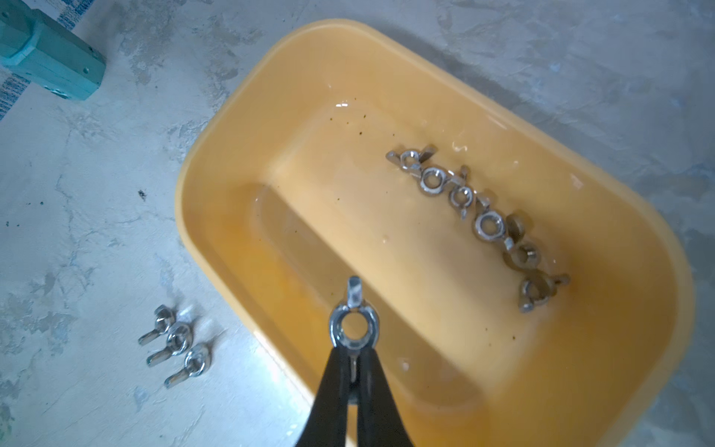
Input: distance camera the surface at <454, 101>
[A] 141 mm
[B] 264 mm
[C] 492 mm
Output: [A]
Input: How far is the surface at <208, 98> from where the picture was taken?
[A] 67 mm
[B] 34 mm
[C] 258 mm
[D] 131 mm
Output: [C]
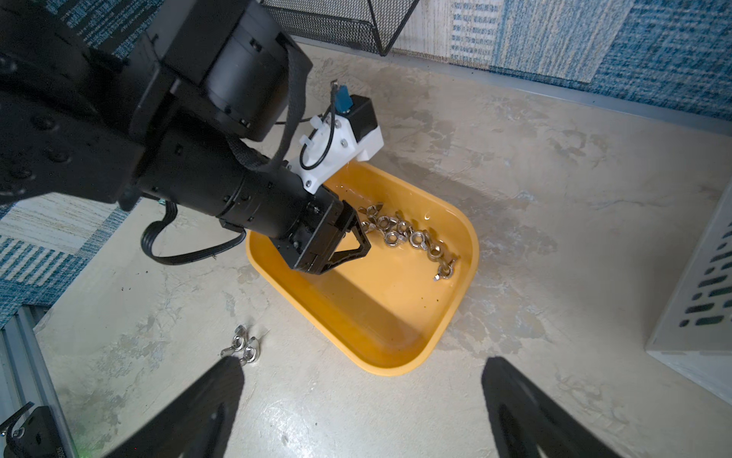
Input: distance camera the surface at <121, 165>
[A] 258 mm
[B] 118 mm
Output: [B]
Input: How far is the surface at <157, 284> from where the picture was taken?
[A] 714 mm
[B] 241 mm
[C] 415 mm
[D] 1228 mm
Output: [C]
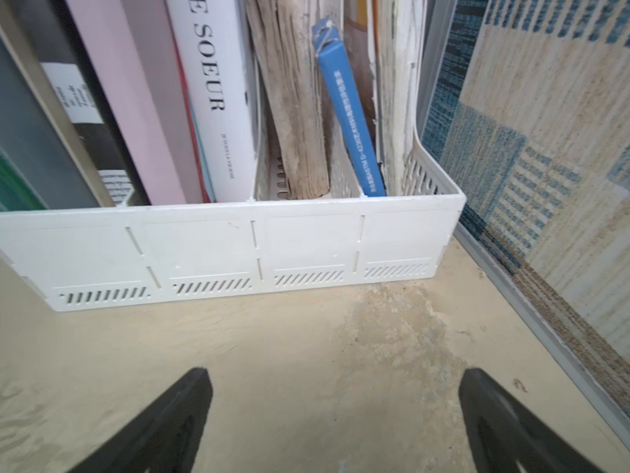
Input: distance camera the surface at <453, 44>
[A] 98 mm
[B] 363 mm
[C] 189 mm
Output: [B]
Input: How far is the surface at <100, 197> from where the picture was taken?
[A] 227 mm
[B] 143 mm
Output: [A]
